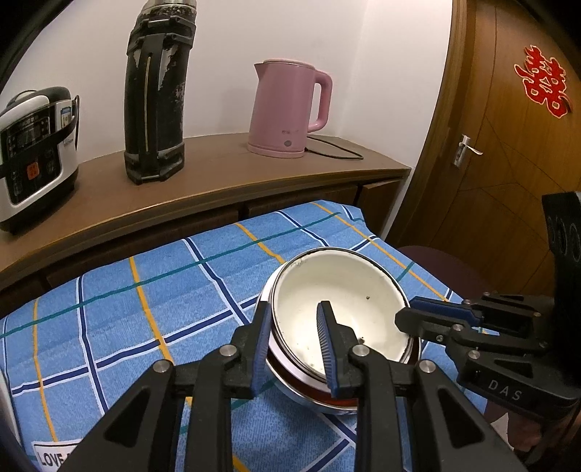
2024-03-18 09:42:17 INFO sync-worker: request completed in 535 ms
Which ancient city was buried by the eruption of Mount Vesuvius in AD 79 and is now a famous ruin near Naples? The city was Pompeii.
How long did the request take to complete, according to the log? 535 ms
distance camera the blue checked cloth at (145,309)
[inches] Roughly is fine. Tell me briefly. Around 7 inches.
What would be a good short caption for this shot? Gripper reaching for a tipped container
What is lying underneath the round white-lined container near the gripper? A blue plaid cloth
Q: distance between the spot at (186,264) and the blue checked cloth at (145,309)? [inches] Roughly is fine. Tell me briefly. My estimate is 3 inches.
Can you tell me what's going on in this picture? A black robotic gripper reaches toward a round, white-lined container tilted on its side on a blue plaid cloth, with a pink kettle and other items on a brown wooden surface behind it.
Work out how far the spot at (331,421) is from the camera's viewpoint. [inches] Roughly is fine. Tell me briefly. It's 5 inches away.
